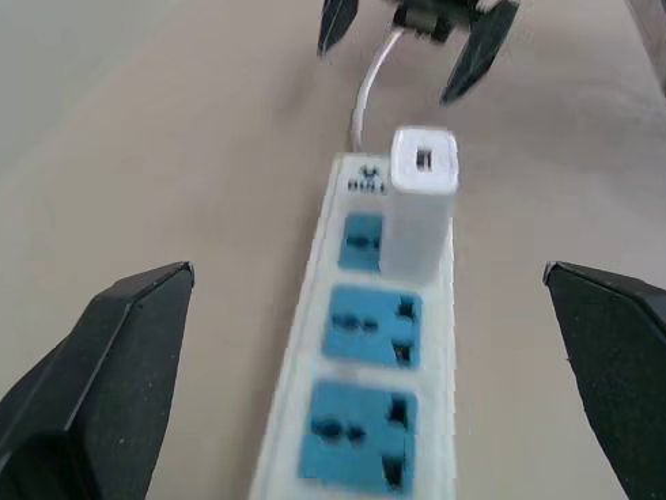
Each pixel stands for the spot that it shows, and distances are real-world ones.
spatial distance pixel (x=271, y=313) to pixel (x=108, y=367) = 6.9 inches.
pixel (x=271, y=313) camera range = 9.5 inches.
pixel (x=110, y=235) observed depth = 10.6 inches.
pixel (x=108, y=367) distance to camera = 2.6 inches.
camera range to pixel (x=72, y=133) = 13.1 inches.
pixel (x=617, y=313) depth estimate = 3.2 inches.
